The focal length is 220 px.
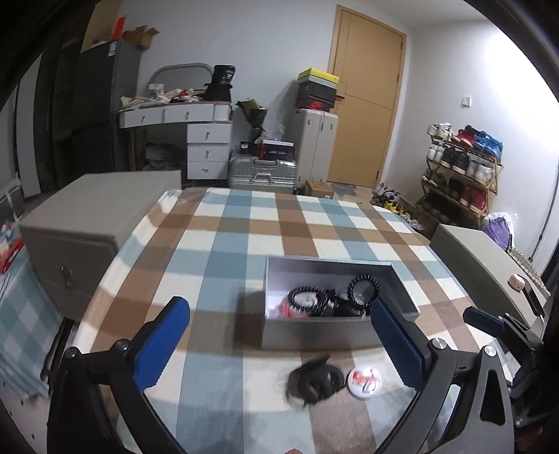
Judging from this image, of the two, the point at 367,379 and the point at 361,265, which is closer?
the point at 367,379

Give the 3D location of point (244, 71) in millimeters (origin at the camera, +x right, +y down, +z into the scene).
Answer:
(-326, -1538, 1517)

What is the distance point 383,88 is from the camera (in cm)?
173.6

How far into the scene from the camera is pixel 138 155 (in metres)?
1.557

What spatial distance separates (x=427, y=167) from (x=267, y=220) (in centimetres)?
201.1

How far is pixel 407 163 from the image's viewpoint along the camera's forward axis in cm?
194.1

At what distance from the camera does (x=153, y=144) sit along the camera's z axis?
154.0 cm

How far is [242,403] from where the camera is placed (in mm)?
160

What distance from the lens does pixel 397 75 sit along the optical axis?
5.360ft

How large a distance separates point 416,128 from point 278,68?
1.527 meters

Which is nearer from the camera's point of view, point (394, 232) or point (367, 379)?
point (367, 379)

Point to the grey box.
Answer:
(335, 314)

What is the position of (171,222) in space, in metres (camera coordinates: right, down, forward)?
(-0.227, -0.035, 0.411)

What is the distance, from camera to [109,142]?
1.210 meters

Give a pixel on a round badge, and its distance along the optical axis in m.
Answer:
(364, 381), 0.185 m

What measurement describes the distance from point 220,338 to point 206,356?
2.9 cm

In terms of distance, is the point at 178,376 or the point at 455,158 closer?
the point at 178,376

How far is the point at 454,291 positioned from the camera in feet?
1.092

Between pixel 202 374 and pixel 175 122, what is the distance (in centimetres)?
165.4

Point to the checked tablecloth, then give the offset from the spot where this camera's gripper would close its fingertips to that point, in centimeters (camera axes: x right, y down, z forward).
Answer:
(224, 265), offset (-8.7, 0.8, 19.7)
